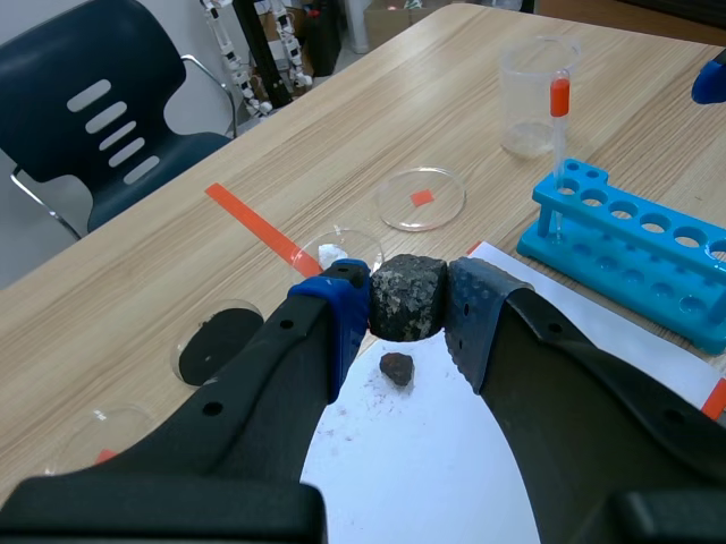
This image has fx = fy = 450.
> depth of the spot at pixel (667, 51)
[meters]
About 0.552 meters.
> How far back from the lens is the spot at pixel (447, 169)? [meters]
About 0.492 meters.
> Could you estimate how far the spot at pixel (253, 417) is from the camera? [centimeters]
About 7.6 centimeters.
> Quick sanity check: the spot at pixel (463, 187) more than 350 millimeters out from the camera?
Yes.
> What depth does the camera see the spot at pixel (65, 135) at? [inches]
About 39.5 inches.
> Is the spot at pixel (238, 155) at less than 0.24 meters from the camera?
No.
